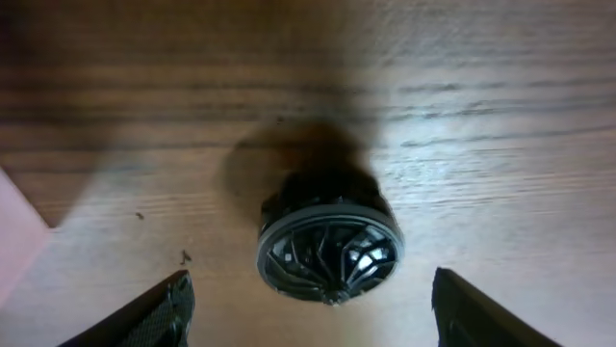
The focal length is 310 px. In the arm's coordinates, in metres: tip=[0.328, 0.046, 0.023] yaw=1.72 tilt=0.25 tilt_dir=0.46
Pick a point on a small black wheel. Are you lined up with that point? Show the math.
Small black wheel: at (327, 245)
Going straight down, the gripper lands at: (302, 263)
Offset right in the picture ≈ 0.008 m
Offset up in the picture ≈ 0.007 m
Picture right, in the arm's axes = (cos(yaw), sin(yaw)) = (cos(1.72), sin(1.72)) = (-0.149, 0.989)
Picture up, in the arm's axes = (-sin(yaw), cos(yaw)) = (-0.989, -0.149)
Move = offset right × picture right + offset up × picture up = 0.008 × (-0.149, 0.989) + 0.007 × (-0.989, -0.149) = (-0.008, 0.007) m
Target = tip + move = (0.328, 0.046) + (-0.008, 0.007) = (0.320, 0.053) m
Length of the move = √((-0.008)² + 0.007²) = 0.011 m
Lined up (within 0.02 m)? 0.011 < 0.02, so yes
